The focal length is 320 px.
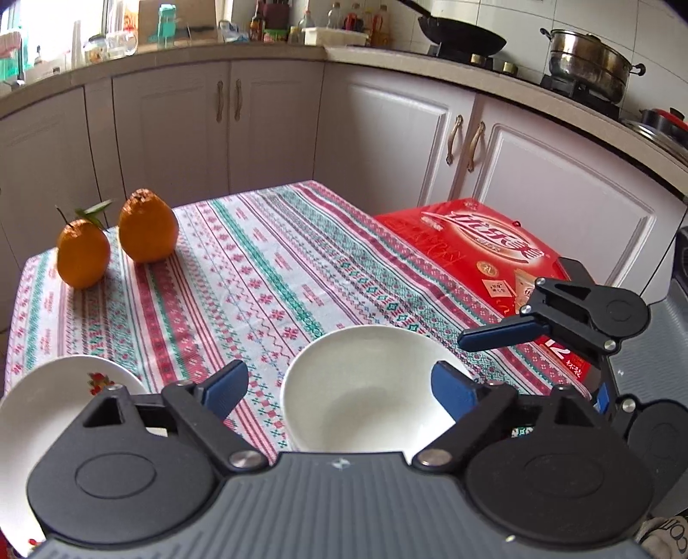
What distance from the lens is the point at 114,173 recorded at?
29.93 inches

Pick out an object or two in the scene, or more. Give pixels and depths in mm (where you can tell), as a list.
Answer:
- floral plate (56,396)
- red gift box (477,250): 513 mm

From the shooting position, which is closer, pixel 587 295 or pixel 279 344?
pixel 587 295

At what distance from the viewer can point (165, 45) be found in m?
0.791

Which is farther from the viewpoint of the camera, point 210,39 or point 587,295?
point 210,39

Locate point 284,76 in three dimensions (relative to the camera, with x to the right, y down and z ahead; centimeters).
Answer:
(-19.9, -74.8, 93.6)

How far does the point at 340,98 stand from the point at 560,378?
1103mm

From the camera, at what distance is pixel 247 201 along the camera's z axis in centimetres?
51.3

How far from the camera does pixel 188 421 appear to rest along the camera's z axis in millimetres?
74

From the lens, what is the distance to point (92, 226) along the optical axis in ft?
0.963

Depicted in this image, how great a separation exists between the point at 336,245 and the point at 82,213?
1.128 feet

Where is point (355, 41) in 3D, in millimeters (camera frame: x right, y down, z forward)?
(60, -983, 994)

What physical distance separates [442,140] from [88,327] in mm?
883

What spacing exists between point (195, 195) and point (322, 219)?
740 mm

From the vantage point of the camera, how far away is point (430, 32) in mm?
766

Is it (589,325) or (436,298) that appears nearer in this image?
(589,325)

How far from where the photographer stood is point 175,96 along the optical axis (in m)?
0.749

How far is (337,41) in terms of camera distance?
3.125 feet
